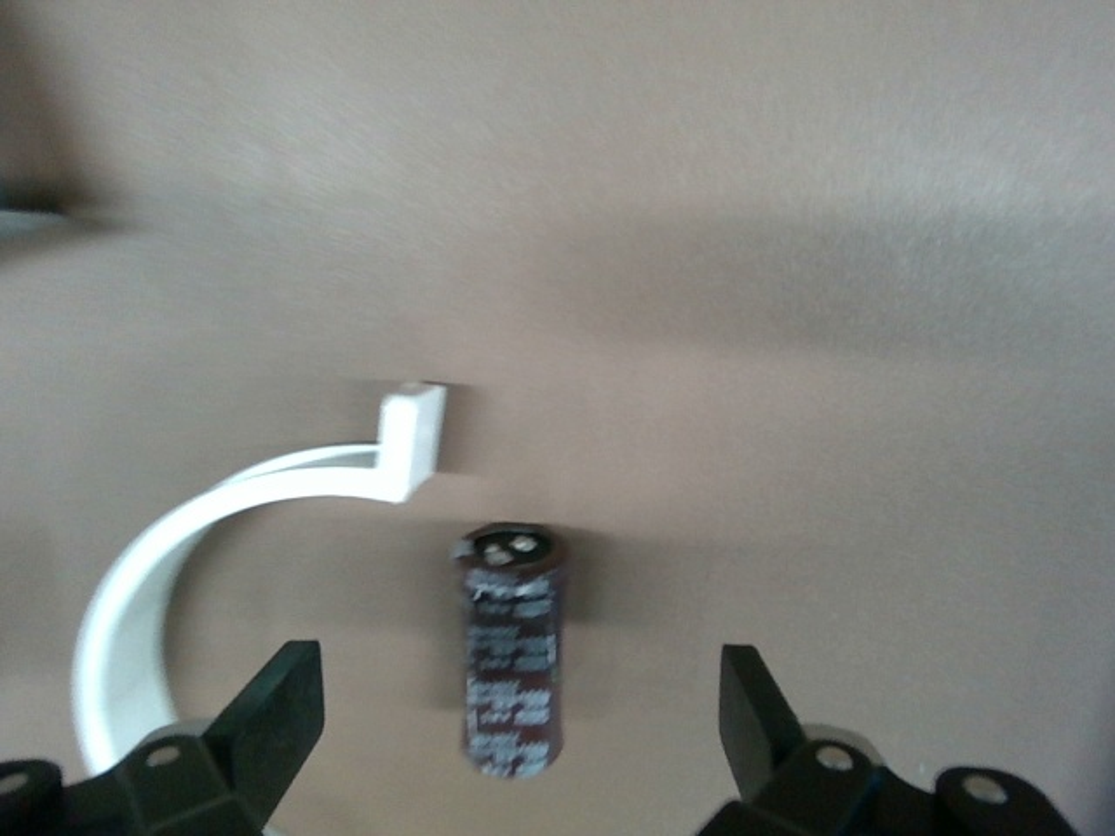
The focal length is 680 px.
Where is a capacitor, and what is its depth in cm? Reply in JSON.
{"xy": [511, 648], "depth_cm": 16.8}
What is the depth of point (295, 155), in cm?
16.5
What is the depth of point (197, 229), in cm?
17.1
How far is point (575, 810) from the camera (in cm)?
21.6
